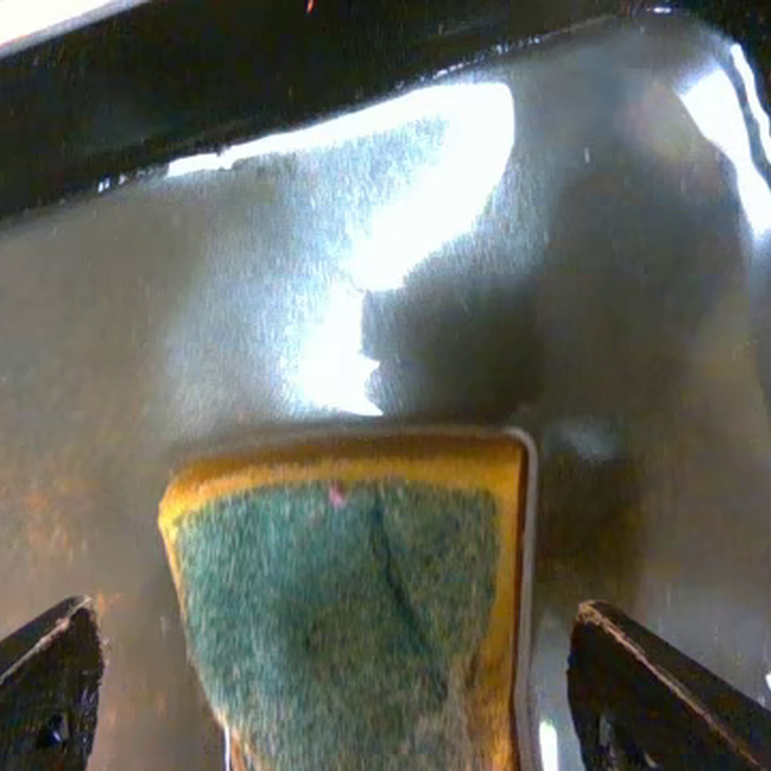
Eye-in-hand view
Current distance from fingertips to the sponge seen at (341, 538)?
14mm

